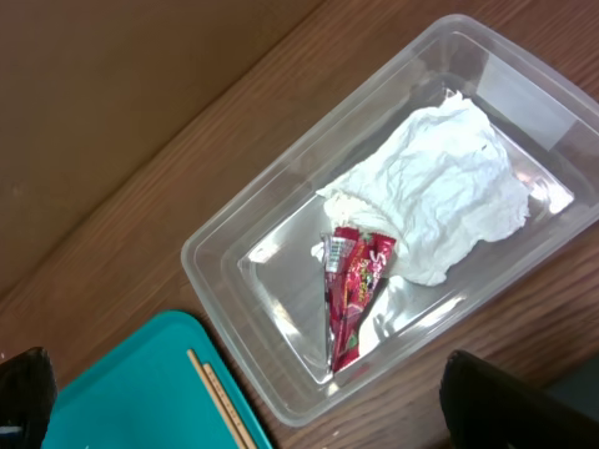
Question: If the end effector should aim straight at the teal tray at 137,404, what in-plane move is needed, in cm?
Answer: left: 13.1 and down: 32.7

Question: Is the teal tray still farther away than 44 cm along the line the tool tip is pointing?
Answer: no

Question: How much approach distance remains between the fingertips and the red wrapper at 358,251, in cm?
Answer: 25.0

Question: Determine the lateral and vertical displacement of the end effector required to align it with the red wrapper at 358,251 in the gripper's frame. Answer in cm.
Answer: right: 10.0 and down: 10.4

